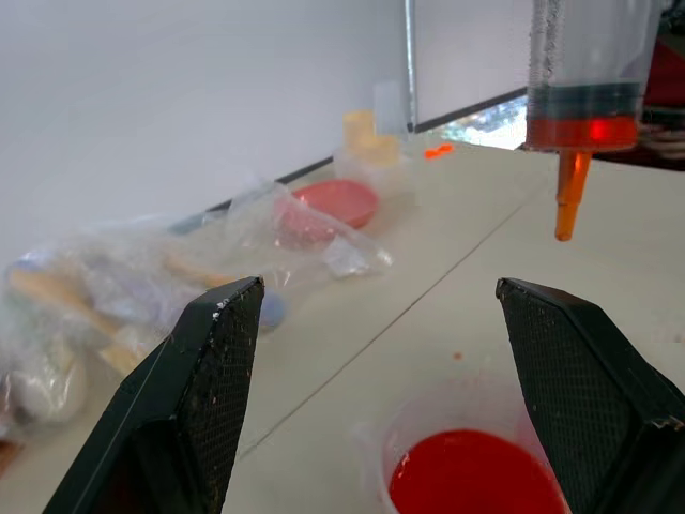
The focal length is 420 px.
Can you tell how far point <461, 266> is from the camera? It's 489 mm away.
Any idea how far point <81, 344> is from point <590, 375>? Somewhere around 422 mm.
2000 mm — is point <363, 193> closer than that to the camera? Yep
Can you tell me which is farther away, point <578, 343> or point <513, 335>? Point <513, 335> is the farther one.
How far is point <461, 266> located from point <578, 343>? Close to 431 mm.
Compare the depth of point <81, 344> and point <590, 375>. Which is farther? The farther one is point <81, 344>.
